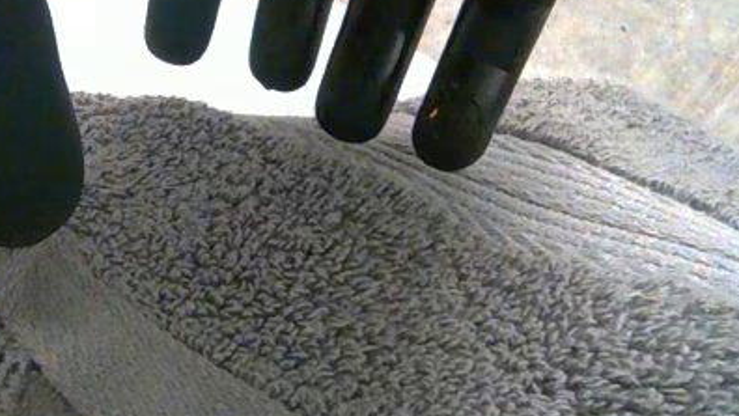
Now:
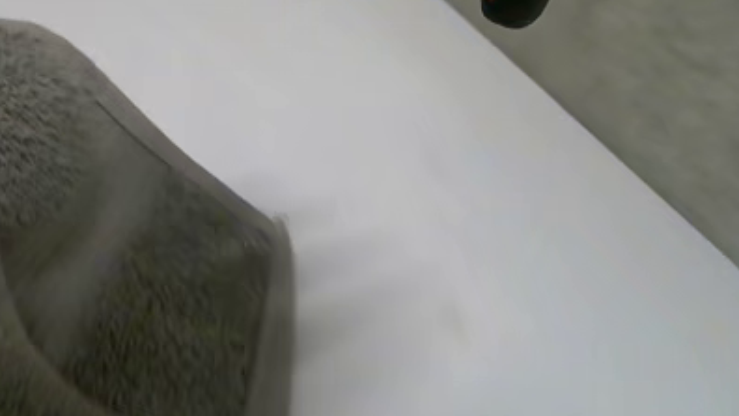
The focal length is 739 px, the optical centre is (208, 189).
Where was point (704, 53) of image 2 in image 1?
out of view
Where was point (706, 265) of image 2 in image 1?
out of view
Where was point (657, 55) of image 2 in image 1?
out of view
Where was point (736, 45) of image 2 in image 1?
out of view
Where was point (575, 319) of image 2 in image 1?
out of view
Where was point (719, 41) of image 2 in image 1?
out of view
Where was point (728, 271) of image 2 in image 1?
out of view
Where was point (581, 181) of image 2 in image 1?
out of view
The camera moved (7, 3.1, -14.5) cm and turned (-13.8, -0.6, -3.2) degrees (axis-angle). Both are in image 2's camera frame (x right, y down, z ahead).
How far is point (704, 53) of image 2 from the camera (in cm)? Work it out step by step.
Same point in image 1: out of view, so can't triangulate
Depth: about 52.4 cm
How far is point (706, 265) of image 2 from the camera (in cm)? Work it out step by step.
Same point in image 1: out of view, so can't triangulate
Depth: about 49.6 cm
